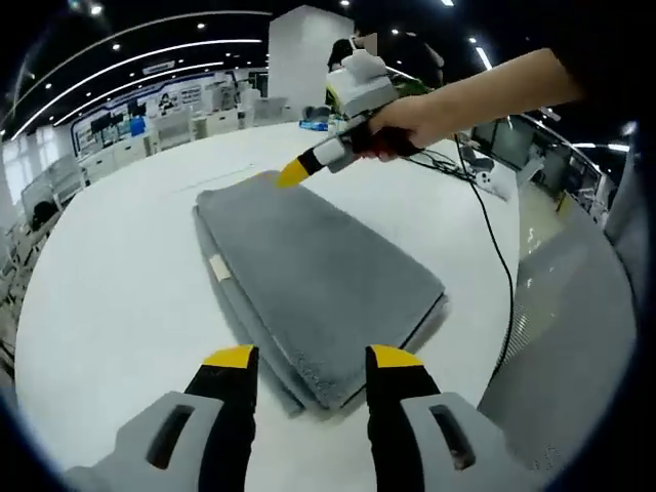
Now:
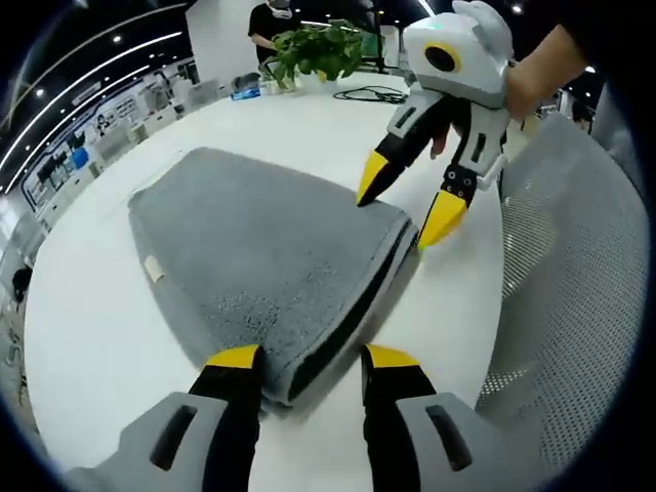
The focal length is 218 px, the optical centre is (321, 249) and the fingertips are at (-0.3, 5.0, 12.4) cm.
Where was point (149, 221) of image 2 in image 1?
[217, 222]
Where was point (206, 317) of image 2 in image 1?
[264, 327]
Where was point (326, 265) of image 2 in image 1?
[374, 312]
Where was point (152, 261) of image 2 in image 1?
[219, 261]
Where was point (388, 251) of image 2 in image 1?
[424, 315]
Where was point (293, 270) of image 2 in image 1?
[352, 306]
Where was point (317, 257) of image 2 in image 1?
[367, 303]
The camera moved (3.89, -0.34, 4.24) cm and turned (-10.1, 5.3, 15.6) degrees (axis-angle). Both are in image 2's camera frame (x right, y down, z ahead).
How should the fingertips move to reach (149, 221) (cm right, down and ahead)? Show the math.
In image 1: (217, 222)
Lens distortion: too large to triangulate
Depth ≈ 21.2 cm
Right of the camera ≈ -21.9 cm
Down from the camera ≈ -3.5 cm
From the fingertips = (right, down, depth) − fingertips = (-21.9, -3.5, 21.2) − (-0.3, 5.0, 12.4) = (-21.6, -8.5, 8.8) cm
Between the fingers? no
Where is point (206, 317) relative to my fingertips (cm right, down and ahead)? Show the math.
In image 1: (264, 327)
Lens distortion: too large to triangulate
Depth ≈ 13.4 cm
Right of the camera ≈ -8.1 cm
Down from the camera ≈ 4.8 cm
From the fingertips = (right, down, depth) − fingertips = (-8.1, 4.8, 13.4) − (-0.3, 5.0, 12.4) = (-7.8, -0.2, 1.0) cm
Between the fingers? no
